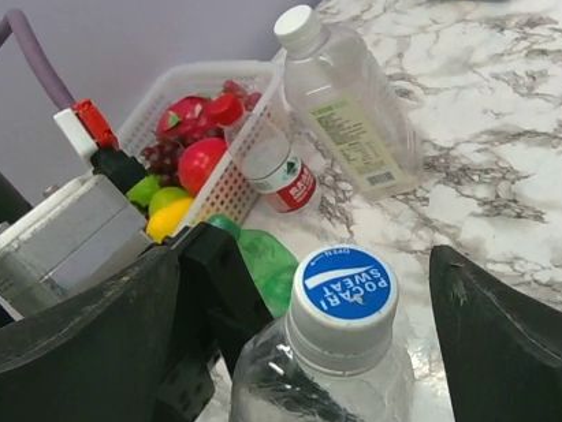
The estimated depth of pixel (434,392) from the camera is 451 millimetres.
As the crow flies, pixel (456,228) to pixel (33,115) is 571 millimetres.
As the crow flies, pixel (15,131) to pixel (179,377) is 602 millimetres.
Depth-wise, pixel (15,131) exceeds pixel (179,377) by 485 millimetres.
Straight-line distance, pixel (434,392) to pixel (447,404): 16 millimetres.
Relative to the camera, pixel (425,82) is deeper than pixel (447,404) by 227 millimetres.
